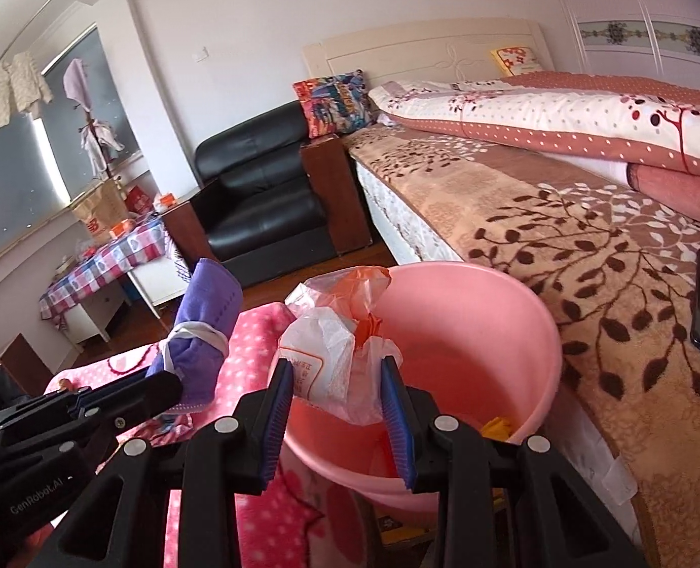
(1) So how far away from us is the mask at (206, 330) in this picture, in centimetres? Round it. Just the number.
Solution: 16
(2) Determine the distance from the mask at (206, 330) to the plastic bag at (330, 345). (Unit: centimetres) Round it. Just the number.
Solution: 8
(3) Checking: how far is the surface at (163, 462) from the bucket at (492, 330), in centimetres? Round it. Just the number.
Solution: 29
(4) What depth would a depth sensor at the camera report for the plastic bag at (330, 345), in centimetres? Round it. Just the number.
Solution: 12
